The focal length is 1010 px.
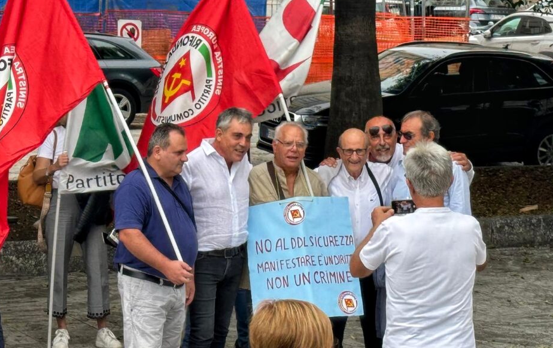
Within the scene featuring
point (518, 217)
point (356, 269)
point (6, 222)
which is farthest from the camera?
point (518, 217)

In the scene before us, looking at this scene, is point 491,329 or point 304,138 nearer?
point 304,138

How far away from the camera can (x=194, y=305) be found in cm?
572

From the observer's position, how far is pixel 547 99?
44.9 feet

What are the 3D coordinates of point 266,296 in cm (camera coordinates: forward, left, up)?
(576, 6, -70)

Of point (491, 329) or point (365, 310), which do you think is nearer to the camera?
point (365, 310)

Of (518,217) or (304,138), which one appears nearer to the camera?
(304,138)

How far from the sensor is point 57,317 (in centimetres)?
700

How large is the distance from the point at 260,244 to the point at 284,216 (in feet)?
0.71

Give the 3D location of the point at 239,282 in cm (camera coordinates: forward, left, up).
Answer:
(600, 22, -65)

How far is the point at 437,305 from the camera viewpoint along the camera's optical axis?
4319 millimetres

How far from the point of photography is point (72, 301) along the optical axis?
27.0 feet

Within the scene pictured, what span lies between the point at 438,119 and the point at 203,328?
8.03 m

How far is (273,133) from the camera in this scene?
1290 cm

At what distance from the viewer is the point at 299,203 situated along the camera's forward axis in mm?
5871

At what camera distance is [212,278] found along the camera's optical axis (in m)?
5.74

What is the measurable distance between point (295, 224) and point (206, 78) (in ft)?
4.12

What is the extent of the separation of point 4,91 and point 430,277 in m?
2.89

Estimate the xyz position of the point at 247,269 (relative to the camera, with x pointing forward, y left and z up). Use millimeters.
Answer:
(6020, 173, -569)

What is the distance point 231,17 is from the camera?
6.53m

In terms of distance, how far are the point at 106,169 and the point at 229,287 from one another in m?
1.28

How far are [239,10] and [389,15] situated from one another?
18.7 meters

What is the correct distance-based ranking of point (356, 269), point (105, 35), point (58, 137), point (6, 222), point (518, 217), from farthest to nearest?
point (105, 35), point (518, 217), point (58, 137), point (6, 222), point (356, 269)
